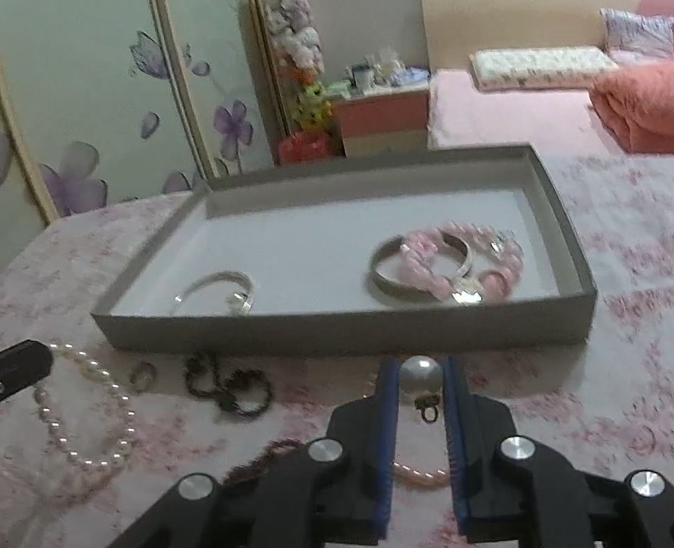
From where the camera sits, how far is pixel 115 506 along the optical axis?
0.186 metres

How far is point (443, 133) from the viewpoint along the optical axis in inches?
51.96

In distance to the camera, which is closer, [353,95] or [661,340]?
[661,340]

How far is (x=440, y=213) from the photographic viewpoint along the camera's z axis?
33.5 centimetres

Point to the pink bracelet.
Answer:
[419,475]

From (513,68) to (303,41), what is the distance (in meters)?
1.043

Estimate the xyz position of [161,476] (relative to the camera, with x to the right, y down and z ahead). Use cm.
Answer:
(-9.9, 10.7, 19.8)

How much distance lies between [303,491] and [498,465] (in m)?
0.037

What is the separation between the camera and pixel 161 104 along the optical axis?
4.656ft

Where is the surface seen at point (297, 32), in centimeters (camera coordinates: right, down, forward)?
(-25.0, -120.1, 190.1)

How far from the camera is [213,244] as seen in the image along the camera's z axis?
1.267ft

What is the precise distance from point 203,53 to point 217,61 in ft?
0.398

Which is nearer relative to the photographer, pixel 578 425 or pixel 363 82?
pixel 578 425

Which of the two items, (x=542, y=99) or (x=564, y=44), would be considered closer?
(x=542, y=99)

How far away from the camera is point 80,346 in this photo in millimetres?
309

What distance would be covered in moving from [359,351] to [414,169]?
0.669 feet

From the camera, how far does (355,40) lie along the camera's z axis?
2.041 meters

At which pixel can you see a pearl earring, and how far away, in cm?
[421,376], 12.0 cm

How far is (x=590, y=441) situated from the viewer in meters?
0.154
